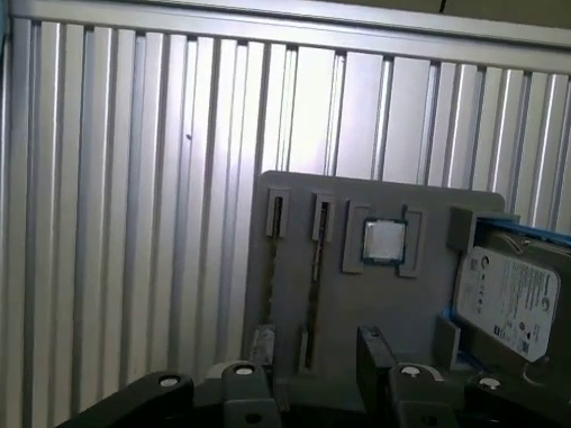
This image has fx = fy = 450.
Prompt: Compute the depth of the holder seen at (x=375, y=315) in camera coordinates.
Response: ~0.371 m

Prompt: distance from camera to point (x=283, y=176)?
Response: ~0.355 m

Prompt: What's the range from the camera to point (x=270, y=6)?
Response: ~0.347 m

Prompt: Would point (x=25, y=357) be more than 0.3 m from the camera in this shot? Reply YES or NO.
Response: YES

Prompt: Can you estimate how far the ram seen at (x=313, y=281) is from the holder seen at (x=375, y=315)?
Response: ~0.062 m

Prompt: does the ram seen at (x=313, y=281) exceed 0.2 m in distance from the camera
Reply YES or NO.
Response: YES

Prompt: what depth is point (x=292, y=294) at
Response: ~0.365 m

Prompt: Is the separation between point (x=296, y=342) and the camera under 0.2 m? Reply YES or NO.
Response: NO

